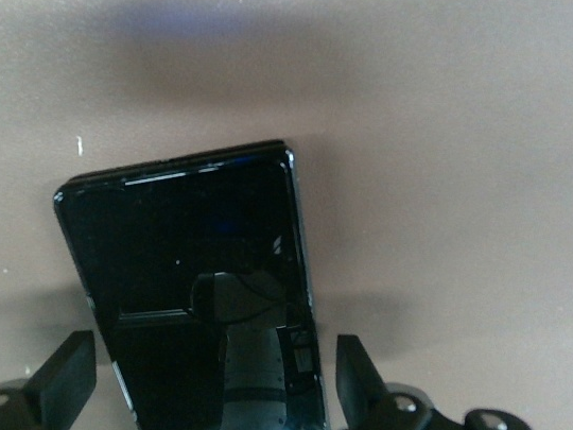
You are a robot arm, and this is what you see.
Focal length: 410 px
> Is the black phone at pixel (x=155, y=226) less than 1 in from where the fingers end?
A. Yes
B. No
B
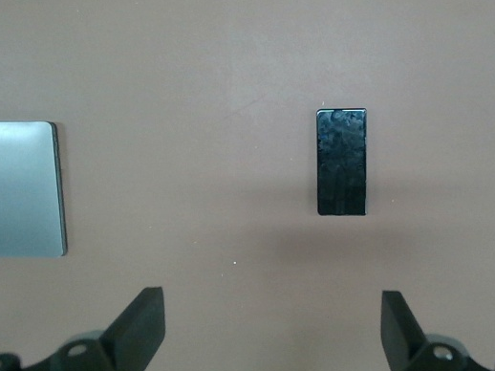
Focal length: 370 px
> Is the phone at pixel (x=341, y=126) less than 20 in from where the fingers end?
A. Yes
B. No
A
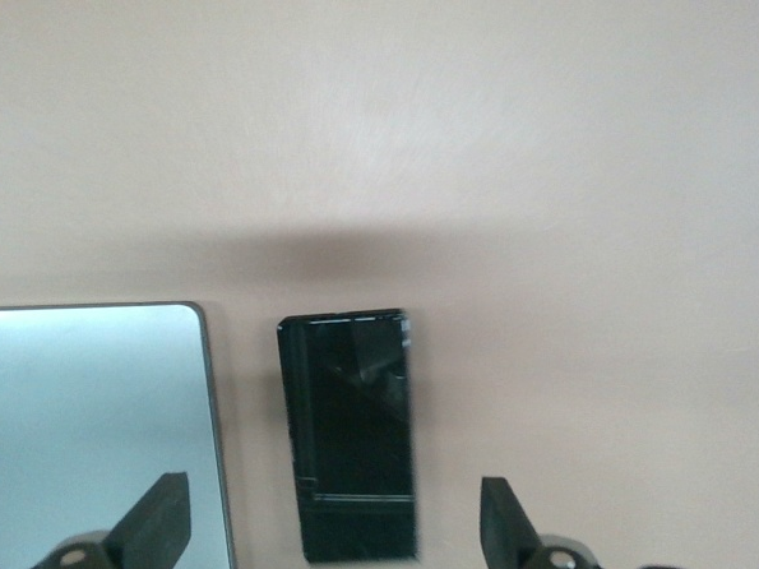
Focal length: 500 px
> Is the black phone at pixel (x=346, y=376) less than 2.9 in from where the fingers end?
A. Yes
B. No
B
